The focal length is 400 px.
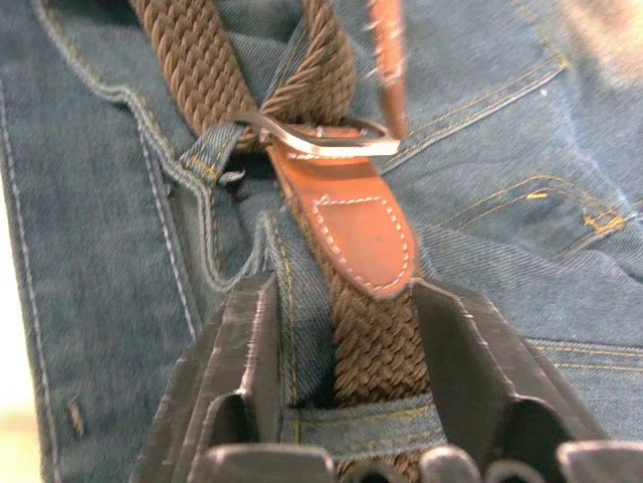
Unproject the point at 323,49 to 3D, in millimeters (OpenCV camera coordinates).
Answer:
(0, -61, 125)

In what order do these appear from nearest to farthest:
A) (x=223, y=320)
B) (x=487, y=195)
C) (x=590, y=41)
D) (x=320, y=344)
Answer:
(x=223, y=320)
(x=320, y=344)
(x=487, y=195)
(x=590, y=41)

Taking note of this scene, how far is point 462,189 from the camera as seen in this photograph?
173 mm

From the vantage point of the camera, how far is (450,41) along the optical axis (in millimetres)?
205

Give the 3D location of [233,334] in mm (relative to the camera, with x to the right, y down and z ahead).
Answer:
(-15, 16, 69)

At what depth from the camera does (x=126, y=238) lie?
0.111 m

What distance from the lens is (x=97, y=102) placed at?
12.2 cm

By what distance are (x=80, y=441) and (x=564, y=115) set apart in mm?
246

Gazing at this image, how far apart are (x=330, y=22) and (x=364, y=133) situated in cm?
3.8

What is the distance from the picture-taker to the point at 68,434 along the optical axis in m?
0.093

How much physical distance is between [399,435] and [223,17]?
0.144 metres

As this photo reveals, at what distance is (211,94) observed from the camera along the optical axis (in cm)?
12.5

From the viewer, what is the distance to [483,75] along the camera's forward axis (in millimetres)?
203

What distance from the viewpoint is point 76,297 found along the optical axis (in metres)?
0.103

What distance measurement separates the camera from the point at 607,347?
144mm

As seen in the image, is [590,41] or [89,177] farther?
[590,41]

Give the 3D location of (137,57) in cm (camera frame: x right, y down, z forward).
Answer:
(-6.2, -6.1, 13.0)

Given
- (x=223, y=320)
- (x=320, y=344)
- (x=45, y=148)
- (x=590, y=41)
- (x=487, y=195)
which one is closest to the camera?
(x=223, y=320)

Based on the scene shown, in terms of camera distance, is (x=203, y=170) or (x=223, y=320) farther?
(x=203, y=170)

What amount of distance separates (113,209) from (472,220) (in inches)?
5.34

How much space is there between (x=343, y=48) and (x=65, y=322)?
115mm

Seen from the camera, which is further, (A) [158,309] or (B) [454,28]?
(B) [454,28]

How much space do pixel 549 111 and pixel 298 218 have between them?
0.559ft
